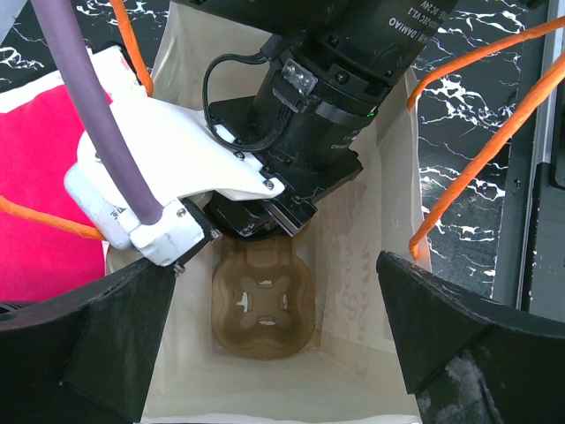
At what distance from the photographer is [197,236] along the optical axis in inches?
4.69

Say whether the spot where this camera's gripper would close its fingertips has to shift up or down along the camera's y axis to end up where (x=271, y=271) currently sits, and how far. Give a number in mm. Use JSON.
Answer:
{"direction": "down", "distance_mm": 39}

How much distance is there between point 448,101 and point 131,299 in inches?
19.25

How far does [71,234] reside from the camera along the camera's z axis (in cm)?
34.3

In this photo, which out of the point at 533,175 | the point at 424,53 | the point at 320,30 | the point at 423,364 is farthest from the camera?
the point at 424,53

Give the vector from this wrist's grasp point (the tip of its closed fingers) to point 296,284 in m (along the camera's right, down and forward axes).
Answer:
(0.015, 0.053, 0.209)

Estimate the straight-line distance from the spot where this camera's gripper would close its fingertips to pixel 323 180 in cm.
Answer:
5.3

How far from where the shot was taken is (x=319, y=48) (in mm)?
139

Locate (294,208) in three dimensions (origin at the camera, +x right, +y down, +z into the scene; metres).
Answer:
(0.005, -0.003, 0.163)

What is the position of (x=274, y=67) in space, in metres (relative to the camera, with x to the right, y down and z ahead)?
(-0.004, -0.067, 0.156)

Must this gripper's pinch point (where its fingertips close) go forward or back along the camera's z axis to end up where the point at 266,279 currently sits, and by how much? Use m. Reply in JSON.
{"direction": "forward", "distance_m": 0.210}

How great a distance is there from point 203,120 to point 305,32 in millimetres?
63

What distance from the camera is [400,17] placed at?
124mm

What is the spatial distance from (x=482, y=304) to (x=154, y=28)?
53.7 cm

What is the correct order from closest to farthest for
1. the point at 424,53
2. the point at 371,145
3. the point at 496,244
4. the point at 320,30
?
1. the point at 320,30
2. the point at 371,145
3. the point at 496,244
4. the point at 424,53

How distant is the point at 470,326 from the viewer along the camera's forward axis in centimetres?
7.9

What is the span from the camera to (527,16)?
508 mm

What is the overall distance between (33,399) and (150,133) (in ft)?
0.302

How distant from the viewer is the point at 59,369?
7.0 centimetres

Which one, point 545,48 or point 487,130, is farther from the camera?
point 545,48

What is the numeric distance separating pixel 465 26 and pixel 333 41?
48.8cm

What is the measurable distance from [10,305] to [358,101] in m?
0.289

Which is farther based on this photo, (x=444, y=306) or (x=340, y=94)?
(x=340, y=94)

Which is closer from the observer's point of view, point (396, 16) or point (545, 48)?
point (396, 16)

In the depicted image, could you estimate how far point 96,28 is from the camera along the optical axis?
0.477 m

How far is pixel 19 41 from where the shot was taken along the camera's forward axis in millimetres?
468

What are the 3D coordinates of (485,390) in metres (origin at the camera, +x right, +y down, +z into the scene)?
(0.043, 0.038, 0.073)
